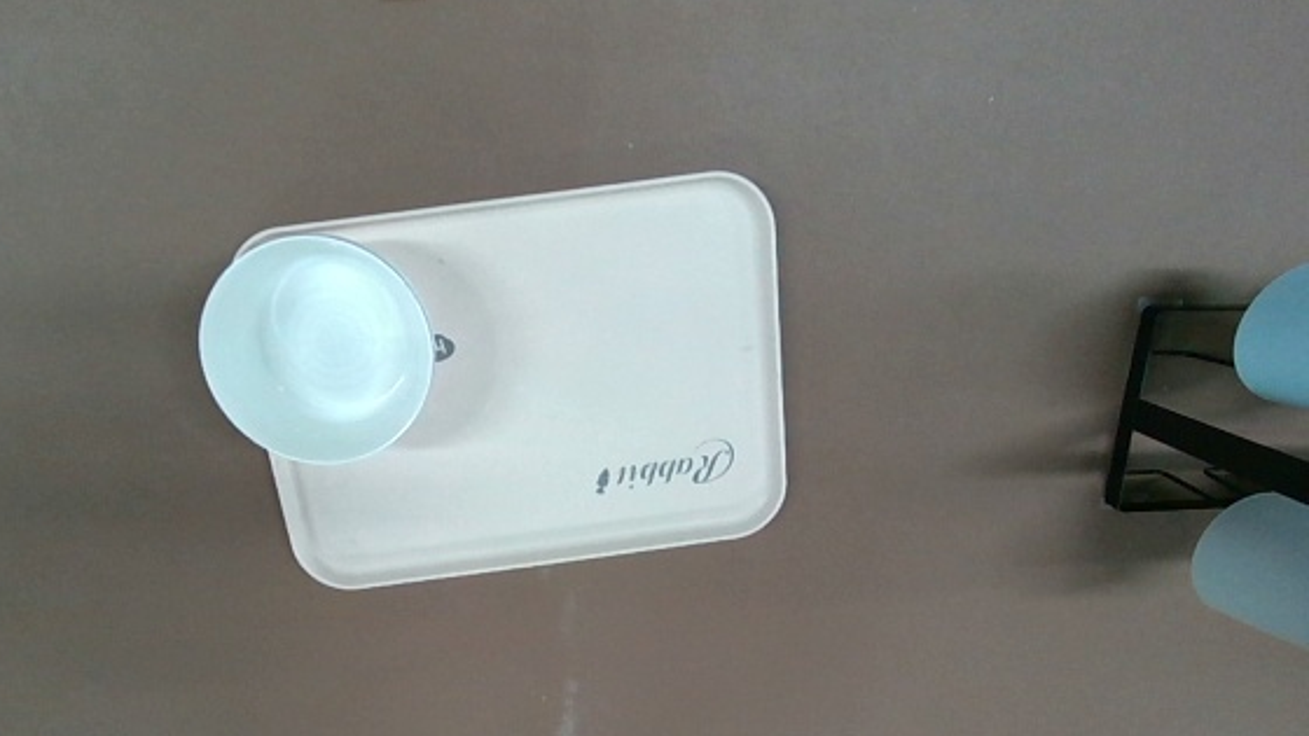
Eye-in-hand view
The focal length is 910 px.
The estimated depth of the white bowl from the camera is five hundred six millimetres.
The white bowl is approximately one hundred twenty millimetres in width.
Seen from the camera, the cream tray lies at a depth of five hundred thirty-four millimetres.
